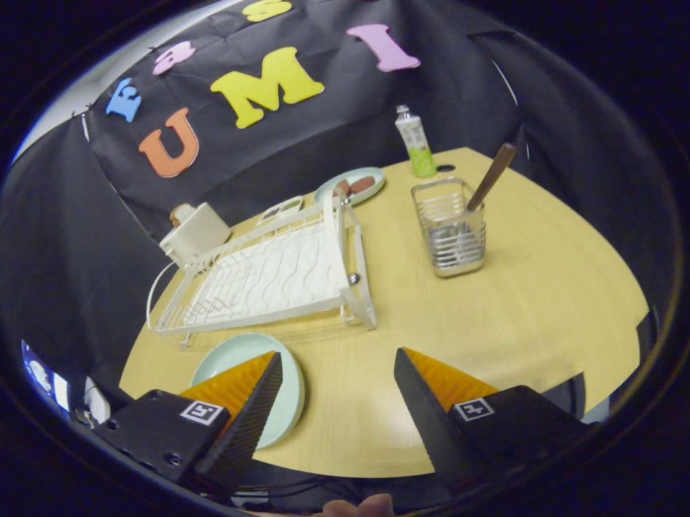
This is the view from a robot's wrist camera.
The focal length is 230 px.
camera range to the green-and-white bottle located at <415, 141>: 427 millimetres.
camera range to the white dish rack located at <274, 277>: 429 millimetres.
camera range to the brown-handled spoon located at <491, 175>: 170 millimetres.
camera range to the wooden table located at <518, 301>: 210 millimetres.
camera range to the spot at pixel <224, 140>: 661 millimetres.
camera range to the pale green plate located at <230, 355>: 299 millimetres.
